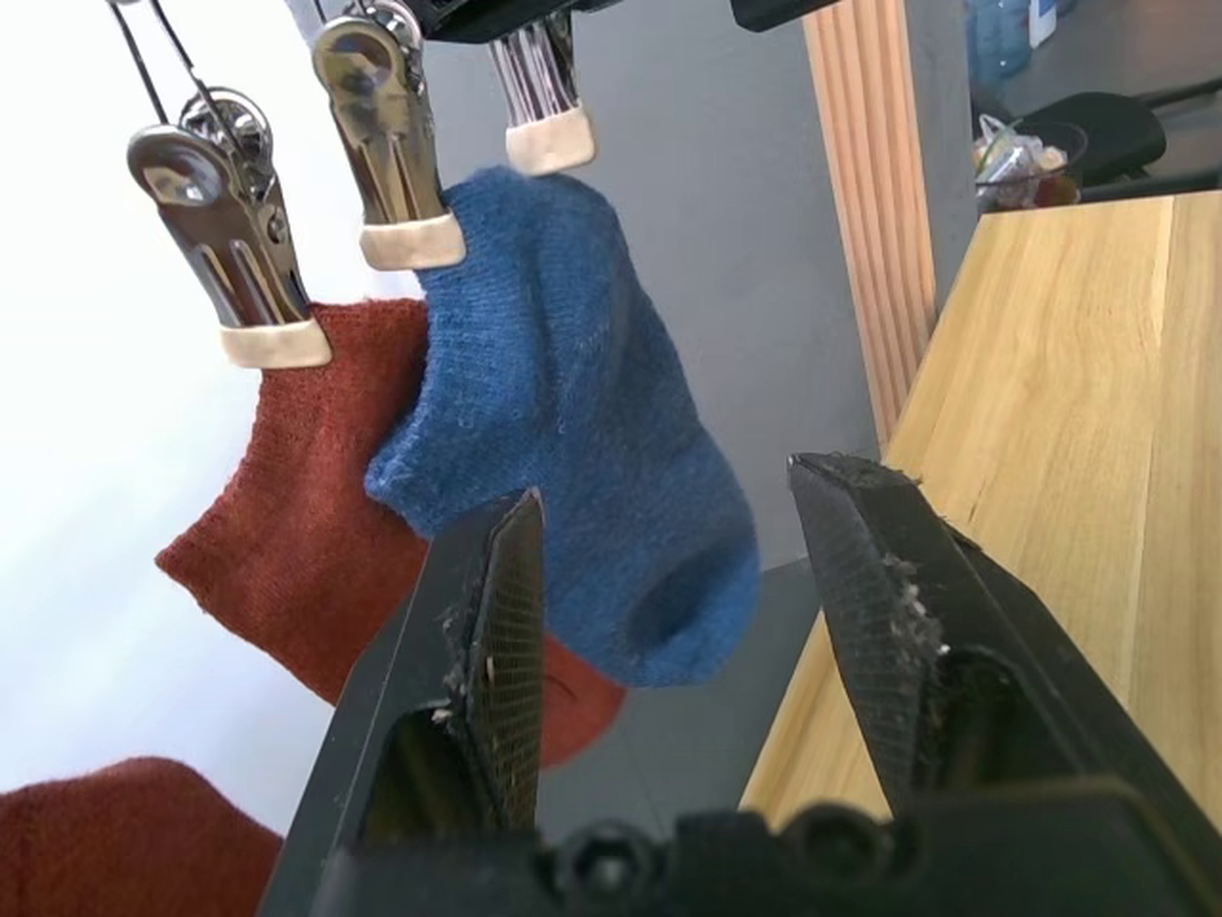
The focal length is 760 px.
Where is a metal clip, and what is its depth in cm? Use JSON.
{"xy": [527, 75], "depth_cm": 15.1}
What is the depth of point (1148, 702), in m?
0.22
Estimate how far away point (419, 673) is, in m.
0.07
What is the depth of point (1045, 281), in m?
0.38
